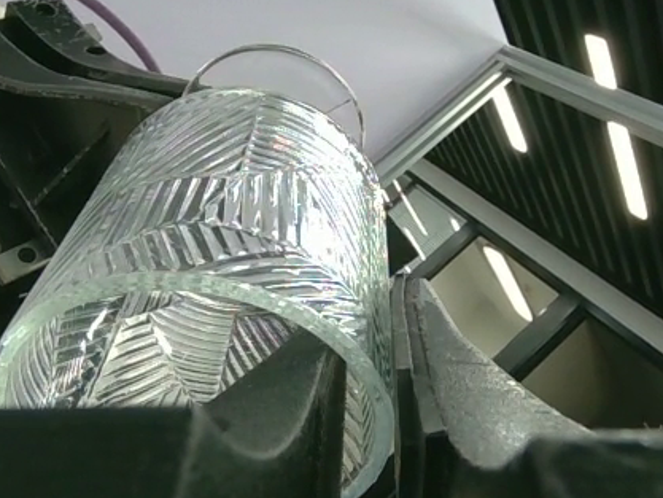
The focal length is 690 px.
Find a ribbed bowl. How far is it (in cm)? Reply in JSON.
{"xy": [220, 256], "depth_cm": 10.8}
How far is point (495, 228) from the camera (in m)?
4.572
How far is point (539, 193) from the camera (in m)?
4.251
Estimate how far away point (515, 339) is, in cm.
423.2
